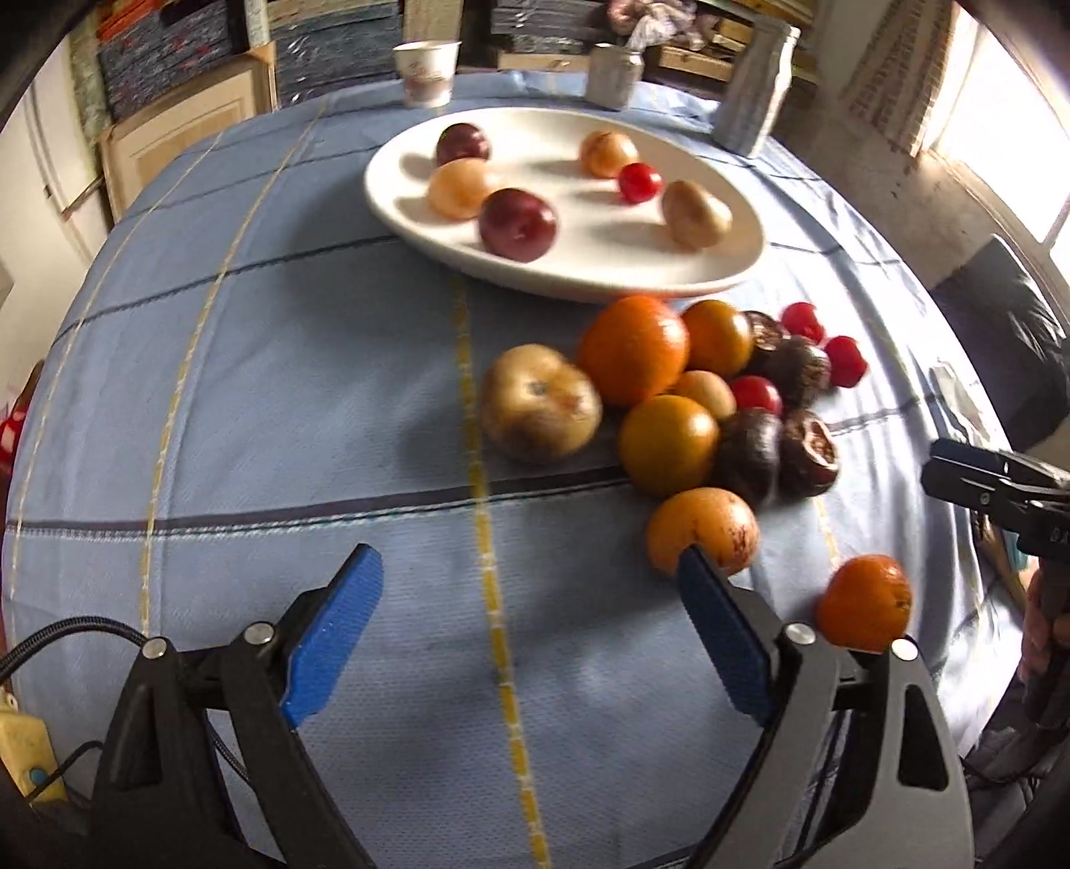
Is the width of the pale round fruit at x=540, y=408 shorter than 6 cm?
yes

Camera directions only: what left/right, up/down and forward/back move takes the pale round fruit at x=540, y=408 to the white plate at x=610, y=249?
right 4.3 cm / up 9.9 cm / forward 7.6 cm

